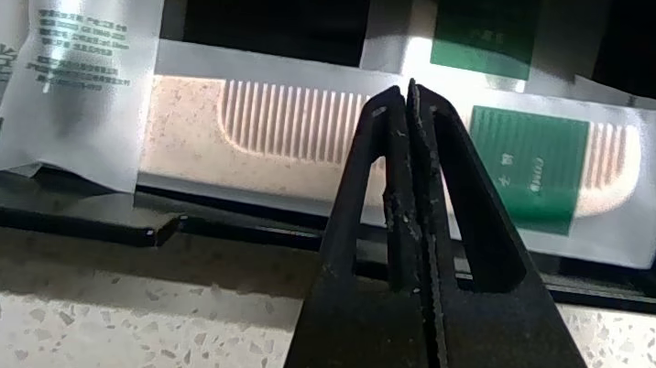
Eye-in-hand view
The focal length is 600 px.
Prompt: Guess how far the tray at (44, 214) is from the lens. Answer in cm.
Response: Around 13.4 centimeters

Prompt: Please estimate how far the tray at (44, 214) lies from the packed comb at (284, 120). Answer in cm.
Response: Around 5.9 centimeters

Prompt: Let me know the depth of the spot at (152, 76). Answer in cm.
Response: Around 15.3 centimeters

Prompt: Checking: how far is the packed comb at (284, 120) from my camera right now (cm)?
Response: Around 15.3 centimeters

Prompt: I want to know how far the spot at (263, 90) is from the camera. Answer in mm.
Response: Around 154 millimeters

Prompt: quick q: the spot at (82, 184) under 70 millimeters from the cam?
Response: Nope

